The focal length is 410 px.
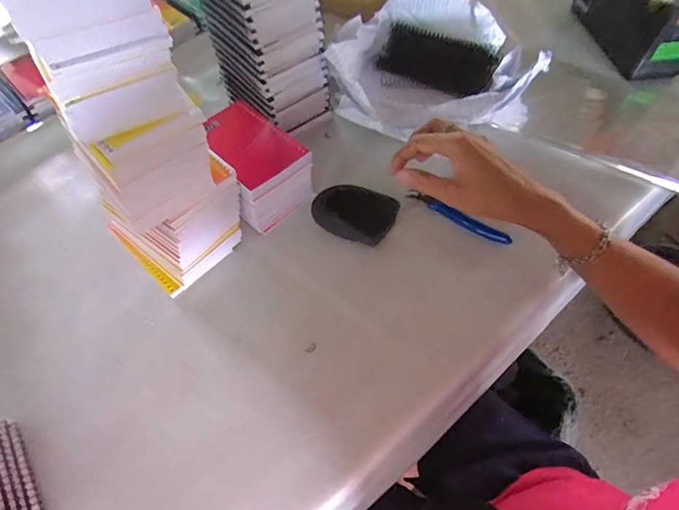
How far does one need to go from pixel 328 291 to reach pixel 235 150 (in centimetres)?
19.1

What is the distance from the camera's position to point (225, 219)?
43.1 cm

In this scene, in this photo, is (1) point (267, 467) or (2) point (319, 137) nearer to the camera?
(1) point (267, 467)

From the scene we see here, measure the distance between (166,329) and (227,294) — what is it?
67 mm

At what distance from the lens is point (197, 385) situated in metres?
0.384

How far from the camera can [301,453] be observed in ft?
1.122

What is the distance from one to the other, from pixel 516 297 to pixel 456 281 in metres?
0.059

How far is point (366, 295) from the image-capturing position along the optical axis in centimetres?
41.9

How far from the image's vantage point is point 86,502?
33.3cm

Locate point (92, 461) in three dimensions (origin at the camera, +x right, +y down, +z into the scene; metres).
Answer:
(-0.210, 0.175, 0.352)

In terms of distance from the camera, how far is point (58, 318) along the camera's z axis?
1.402 ft

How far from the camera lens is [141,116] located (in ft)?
1.025

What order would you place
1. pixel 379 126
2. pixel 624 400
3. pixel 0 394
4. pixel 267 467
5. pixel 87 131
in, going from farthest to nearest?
pixel 624 400 > pixel 379 126 > pixel 0 394 > pixel 267 467 > pixel 87 131

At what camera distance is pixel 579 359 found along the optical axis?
1095 mm

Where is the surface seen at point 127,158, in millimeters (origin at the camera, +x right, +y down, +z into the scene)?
(-164, -74, 319)

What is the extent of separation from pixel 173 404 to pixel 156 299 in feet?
0.368

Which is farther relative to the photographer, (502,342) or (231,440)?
(502,342)

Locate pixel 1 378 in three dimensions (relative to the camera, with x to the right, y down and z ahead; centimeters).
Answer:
(-31.9, 11.7, 39.1)

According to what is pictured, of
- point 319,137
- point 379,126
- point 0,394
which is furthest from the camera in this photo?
point 319,137

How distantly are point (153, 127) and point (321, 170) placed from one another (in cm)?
26.7

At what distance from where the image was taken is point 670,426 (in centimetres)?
98.9

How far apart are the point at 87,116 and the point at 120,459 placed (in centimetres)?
27.8

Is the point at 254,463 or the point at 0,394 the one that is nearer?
the point at 254,463
